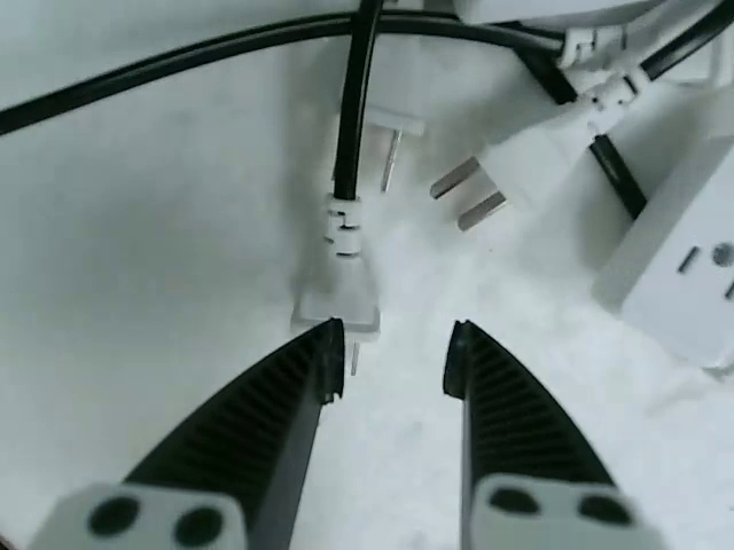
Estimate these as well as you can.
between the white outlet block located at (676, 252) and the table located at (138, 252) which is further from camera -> The farther one is the table.
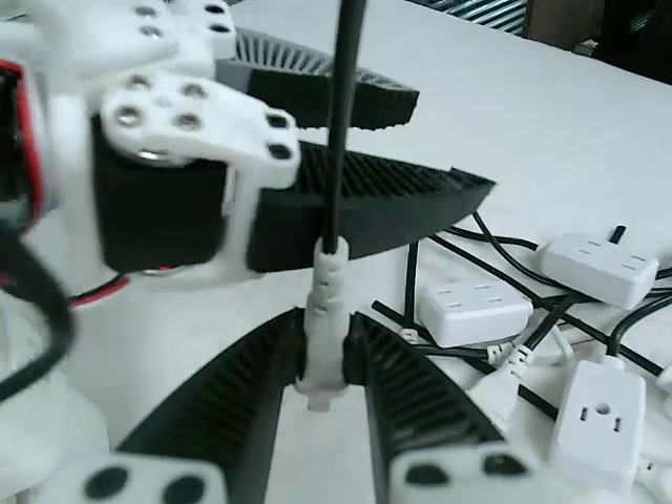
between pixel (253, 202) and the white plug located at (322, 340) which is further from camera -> The farther one is the white plug located at (322, 340).
